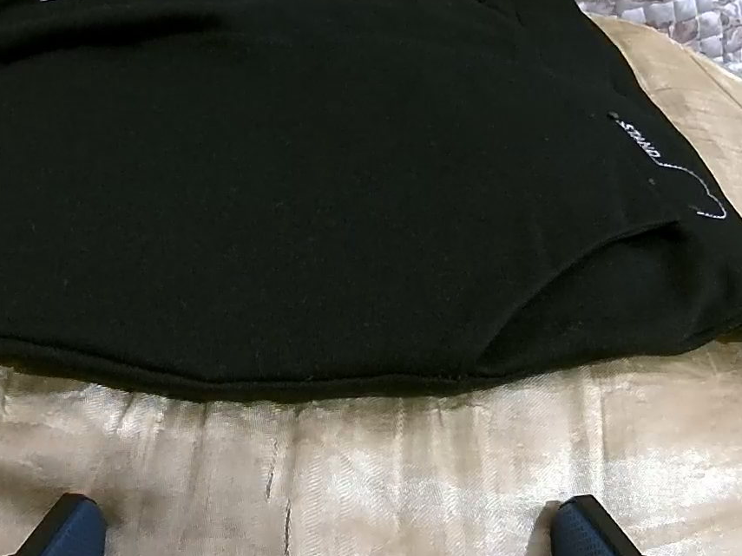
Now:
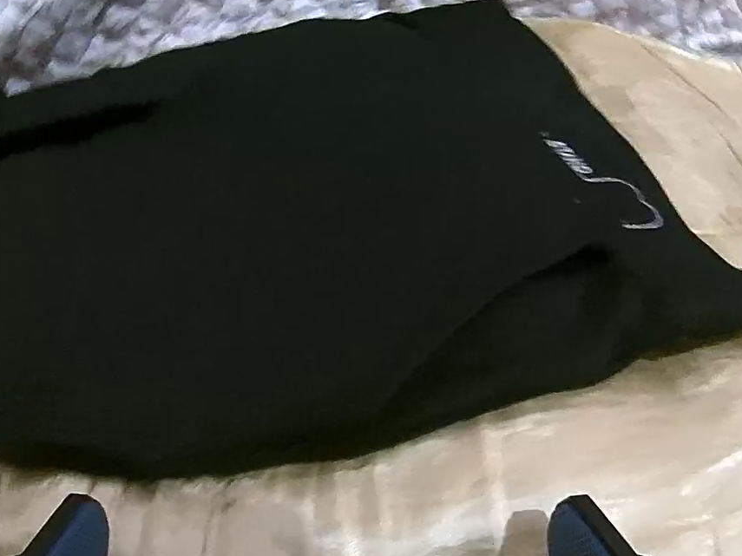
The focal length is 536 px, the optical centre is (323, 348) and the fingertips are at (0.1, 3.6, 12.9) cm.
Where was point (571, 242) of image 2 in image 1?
[653, 215]
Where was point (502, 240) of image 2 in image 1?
[589, 200]
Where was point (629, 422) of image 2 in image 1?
[711, 396]
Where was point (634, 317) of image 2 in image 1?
[716, 296]
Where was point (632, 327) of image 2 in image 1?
[715, 304]
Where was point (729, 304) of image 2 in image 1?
out of view
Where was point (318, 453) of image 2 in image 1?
[403, 387]
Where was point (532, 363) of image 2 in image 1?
[622, 324]
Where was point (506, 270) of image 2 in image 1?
[597, 228]
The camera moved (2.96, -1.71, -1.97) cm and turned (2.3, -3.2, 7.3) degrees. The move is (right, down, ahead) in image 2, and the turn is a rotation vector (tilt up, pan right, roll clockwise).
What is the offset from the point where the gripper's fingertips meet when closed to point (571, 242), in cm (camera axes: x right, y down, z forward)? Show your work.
Match in image 1: (653, 215)
Lens distortion: too large to triangulate
Estimated depth ≈ 17.1 cm
Right of the camera ≈ 8.7 cm
Down from the camera ≈ -3.7 cm
From the fingertips = (right, down, depth) − fingertips = (8.7, -3.7, 17.1) − (0.1, 3.6, 12.9) = (8.6, -7.3, 4.2) cm
Between the fingers? no
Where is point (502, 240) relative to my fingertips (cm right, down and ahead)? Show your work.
Match in image 1: (589, 200)
Lens distortion: too large to triangulate
Estimated depth ≈ 17.3 cm
Right of the camera ≈ 6.1 cm
Down from the camera ≈ -3.7 cm
From the fingertips = (right, down, depth) − fingertips = (6.1, -3.7, 17.3) − (0.1, 3.6, 12.9) = (6.0, -7.3, 4.4) cm
Between the fingers? no
